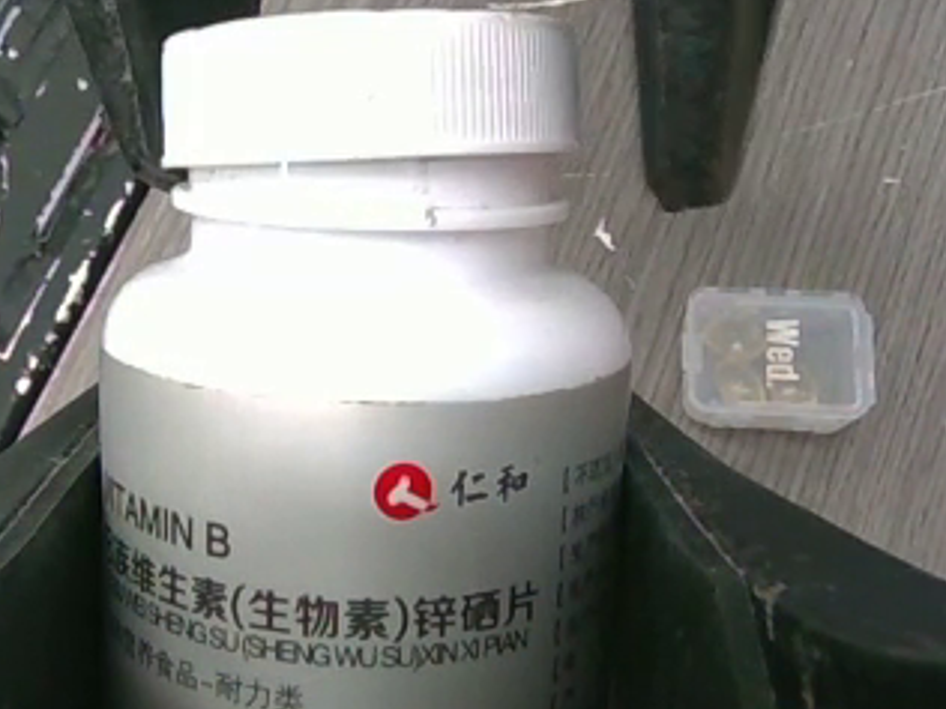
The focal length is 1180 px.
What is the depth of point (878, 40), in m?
0.301
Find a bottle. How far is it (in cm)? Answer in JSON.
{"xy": [366, 396], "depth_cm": 9.1}
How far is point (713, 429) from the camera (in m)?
0.271
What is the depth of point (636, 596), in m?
0.106
